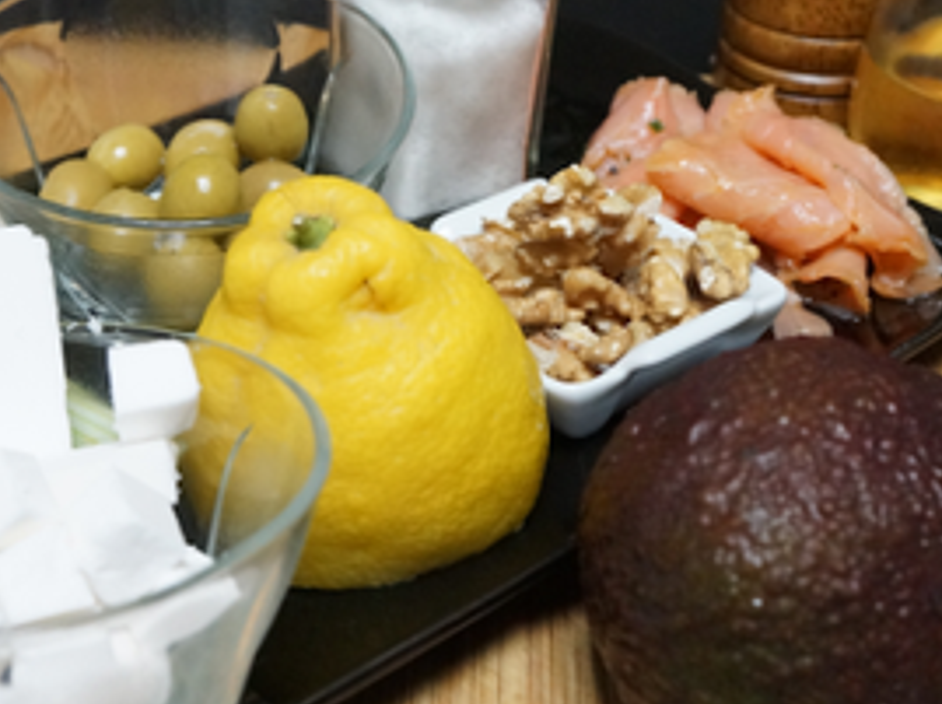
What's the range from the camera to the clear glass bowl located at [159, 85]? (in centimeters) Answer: ~56.6cm
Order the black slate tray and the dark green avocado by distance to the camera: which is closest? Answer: the dark green avocado
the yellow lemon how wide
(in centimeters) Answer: ~7.1cm
